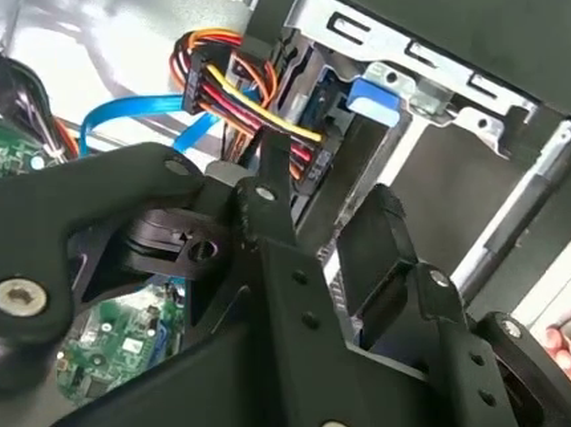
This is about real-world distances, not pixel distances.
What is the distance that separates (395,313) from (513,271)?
0.086 metres

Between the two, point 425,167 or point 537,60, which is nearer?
point 537,60

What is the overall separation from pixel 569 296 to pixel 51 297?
45.0 centimetres

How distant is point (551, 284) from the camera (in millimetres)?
421

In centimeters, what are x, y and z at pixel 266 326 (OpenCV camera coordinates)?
(-0.3, 1.8, 8.1)

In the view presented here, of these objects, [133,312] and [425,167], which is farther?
[133,312]

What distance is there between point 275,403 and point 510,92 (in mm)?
129

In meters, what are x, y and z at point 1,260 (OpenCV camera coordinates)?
(-0.038, 0.006, 0.071)

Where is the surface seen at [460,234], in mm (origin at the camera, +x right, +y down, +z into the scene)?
(76, 9, 229)

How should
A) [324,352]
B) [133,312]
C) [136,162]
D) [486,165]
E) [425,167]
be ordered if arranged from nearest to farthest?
1. [324,352]
2. [136,162]
3. [486,165]
4. [425,167]
5. [133,312]

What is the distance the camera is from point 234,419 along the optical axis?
0.070 meters

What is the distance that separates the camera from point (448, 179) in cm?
25.8

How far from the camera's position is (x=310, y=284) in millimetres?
92

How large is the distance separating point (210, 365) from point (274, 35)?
10.0 centimetres

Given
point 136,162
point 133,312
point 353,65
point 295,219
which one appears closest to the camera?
point 136,162

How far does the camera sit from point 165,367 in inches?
2.89

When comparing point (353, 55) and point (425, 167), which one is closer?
point (353, 55)

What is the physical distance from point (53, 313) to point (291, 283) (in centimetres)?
3.8

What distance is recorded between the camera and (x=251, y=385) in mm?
76

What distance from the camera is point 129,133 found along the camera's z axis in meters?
0.332

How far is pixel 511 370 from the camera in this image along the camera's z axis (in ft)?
0.365

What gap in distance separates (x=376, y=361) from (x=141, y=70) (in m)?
0.270

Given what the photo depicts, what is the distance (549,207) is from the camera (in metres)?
0.174
